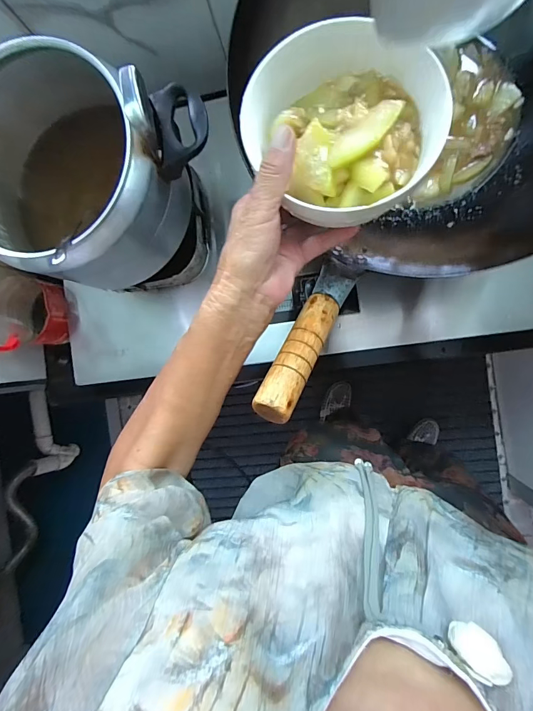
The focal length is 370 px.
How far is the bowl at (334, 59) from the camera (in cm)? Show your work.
Endpoints: (239, 122), (451, 122)
Real span ≈ 17.3 cm
Span in pixels = 451 - 239 = 212 px
Depth = focal length × real span / span in pixels = 370 × 17.3 / 212 = 30.2 cm
